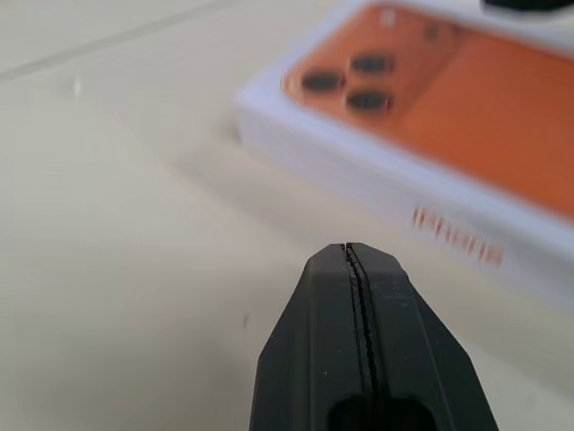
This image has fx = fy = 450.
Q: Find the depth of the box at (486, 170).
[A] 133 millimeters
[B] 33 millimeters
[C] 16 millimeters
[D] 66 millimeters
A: [A] 133 millimeters
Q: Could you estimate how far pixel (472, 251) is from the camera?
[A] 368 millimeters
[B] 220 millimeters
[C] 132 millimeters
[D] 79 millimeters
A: [C] 132 millimeters
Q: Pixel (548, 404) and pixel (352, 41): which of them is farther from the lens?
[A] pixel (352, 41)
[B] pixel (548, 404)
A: [A] pixel (352, 41)
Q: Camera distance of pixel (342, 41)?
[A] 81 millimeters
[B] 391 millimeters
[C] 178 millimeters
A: [C] 178 millimeters
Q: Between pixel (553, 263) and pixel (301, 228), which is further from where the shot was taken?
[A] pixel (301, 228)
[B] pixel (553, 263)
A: [A] pixel (301, 228)
